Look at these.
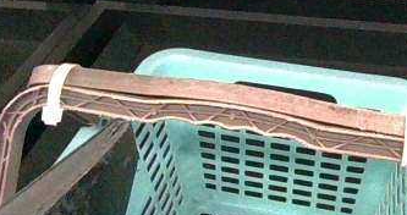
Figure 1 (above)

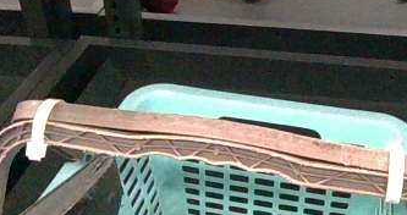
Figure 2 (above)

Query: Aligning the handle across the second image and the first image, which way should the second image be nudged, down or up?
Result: up
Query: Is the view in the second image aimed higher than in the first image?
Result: yes
